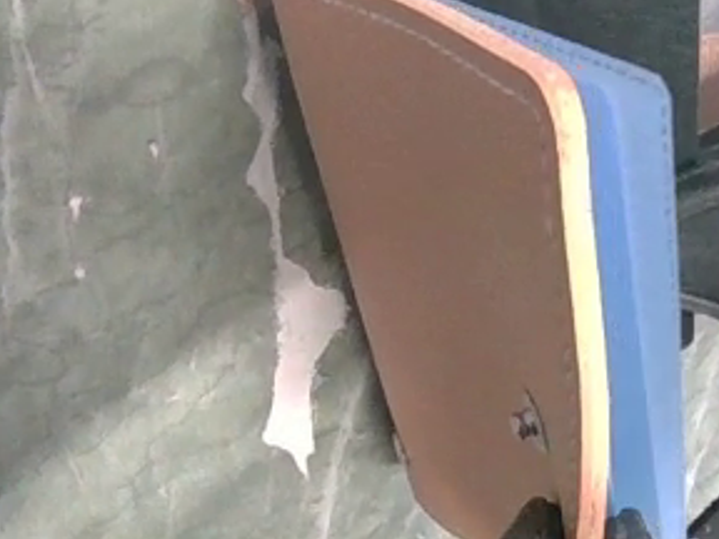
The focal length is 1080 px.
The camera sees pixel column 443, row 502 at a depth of 7.7 inches.
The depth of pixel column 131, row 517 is 6.9 inches.
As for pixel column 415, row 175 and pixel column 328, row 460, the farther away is pixel column 328, row 460.
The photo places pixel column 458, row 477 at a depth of 7.3 inches.
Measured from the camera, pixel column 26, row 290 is 6.1 inches away.
